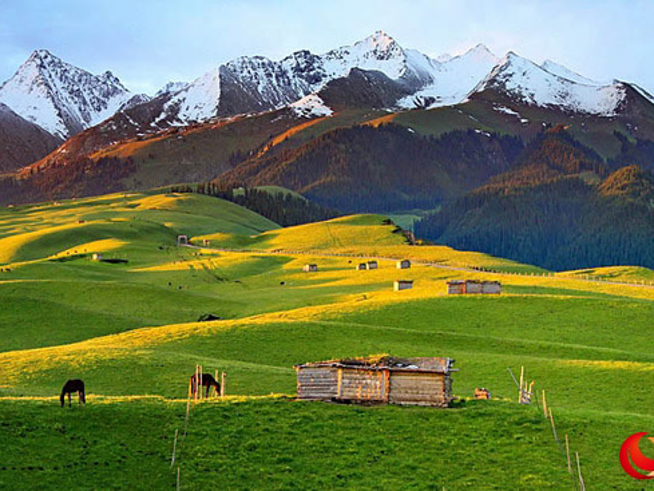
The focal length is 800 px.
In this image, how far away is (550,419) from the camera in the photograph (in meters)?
40.0

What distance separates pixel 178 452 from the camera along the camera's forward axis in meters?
34.2

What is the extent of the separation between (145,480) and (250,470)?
4449mm

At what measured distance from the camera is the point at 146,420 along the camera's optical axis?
1449 inches

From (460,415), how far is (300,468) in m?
10.0

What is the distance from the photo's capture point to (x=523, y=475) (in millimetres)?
34215

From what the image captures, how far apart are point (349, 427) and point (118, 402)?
456 inches

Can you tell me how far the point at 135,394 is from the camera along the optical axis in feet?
165

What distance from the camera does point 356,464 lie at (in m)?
34.4

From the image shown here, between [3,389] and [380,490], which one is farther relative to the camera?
[3,389]

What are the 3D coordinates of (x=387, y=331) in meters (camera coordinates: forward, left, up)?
(74.07, -5.36, -7.79)

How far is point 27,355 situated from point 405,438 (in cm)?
3736

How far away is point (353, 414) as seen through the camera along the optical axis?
39.8 meters

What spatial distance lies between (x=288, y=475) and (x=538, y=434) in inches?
495

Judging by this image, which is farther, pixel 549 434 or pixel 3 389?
pixel 3 389

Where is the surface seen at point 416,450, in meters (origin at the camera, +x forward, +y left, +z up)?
(36.16, -3.90, -9.04)

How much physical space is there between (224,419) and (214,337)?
32067 mm

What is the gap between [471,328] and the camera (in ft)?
268

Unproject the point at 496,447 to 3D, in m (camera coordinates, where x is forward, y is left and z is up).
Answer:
(36.86, -7.49, -9.00)

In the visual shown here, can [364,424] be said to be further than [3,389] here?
No

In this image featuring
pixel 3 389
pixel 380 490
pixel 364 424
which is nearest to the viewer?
pixel 380 490

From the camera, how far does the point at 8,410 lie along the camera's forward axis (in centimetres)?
3588

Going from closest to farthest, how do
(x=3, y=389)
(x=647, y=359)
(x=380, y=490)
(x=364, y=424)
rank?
(x=380, y=490) < (x=364, y=424) < (x=3, y=389) < (x=647, y=359)
